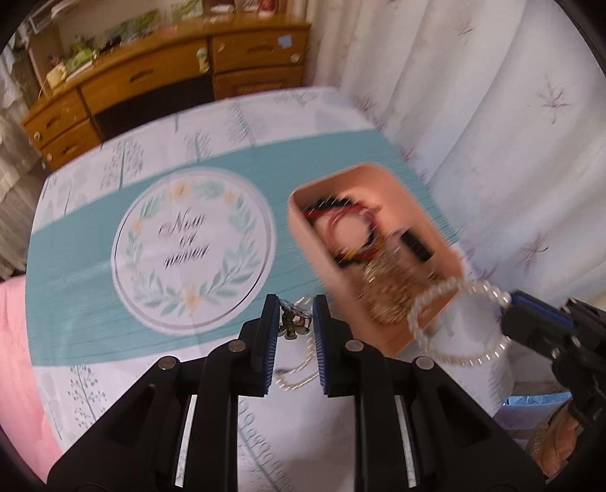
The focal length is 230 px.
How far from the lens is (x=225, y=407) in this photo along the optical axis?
0.050m

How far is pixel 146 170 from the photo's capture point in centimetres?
28.0

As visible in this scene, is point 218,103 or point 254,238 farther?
point 218,103

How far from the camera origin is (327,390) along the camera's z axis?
6.7 cm

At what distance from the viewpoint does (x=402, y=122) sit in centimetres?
43.8

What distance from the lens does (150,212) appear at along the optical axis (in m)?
0.251

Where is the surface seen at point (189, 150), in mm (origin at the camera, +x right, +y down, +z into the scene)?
(-159, -131, 302)

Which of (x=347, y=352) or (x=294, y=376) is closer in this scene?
(x=347, y=352)

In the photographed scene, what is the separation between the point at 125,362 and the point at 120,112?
0.861 m

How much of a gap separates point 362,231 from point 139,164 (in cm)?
33.6

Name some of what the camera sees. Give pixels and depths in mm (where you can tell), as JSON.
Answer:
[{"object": "table", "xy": [76, 235]}, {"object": "pearl necklace", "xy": [455, 322]}, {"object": "tablecloth", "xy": [95, 246]}, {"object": "pink tray", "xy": [303, 227], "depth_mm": 213}, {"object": "wooden dresser", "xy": [171, 76], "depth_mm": 567}, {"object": "small gold-coloured ornament", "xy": [290, 326], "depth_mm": 124}]

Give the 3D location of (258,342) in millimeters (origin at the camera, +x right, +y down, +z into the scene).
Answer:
(-15, 41, 84)

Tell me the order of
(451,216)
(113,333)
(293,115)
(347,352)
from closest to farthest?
(347,352), (113,333), (293,115), (451,216)

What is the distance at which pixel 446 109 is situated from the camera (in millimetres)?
324

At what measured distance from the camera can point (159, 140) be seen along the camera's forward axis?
1.014 ft

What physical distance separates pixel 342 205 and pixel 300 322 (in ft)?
0.560

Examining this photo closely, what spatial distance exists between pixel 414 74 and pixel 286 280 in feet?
1.524

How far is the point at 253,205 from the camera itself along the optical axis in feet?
0.880
